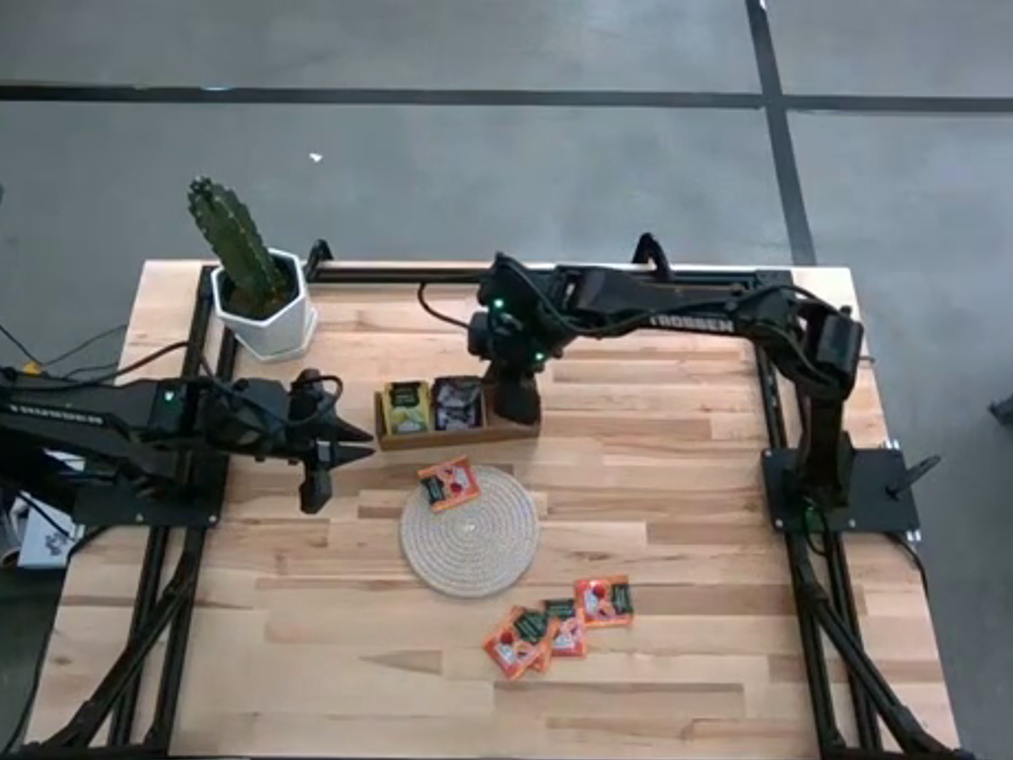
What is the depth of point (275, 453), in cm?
82.7
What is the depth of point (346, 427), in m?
0.89
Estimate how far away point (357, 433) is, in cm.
90.1
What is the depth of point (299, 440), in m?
0.82
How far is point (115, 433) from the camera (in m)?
0.88
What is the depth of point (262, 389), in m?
0.75
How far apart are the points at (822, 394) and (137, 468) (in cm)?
81.1
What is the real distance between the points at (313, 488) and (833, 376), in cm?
57.0
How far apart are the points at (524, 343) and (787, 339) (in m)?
0.30
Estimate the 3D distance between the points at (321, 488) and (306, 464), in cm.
5.2
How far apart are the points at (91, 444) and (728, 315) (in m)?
0.76
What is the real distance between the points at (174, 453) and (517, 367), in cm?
46.1
